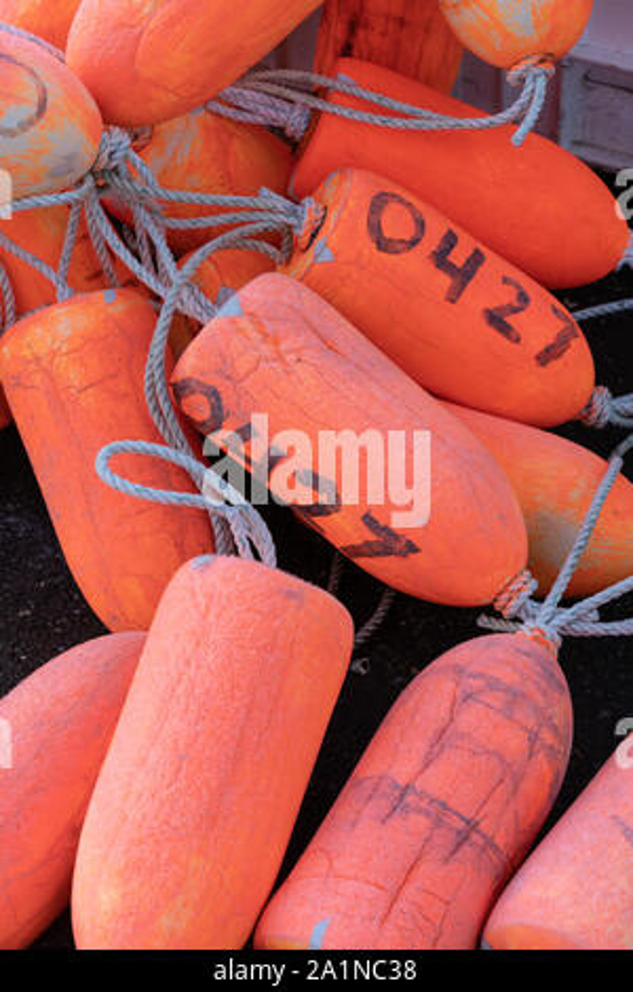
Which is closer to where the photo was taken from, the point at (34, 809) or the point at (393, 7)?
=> The point at (34, 809).
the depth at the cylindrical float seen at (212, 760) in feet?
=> 3.9 ft.
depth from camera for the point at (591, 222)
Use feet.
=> 5.2 ft.
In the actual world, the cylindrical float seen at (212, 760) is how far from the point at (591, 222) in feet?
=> 2.2 ft.
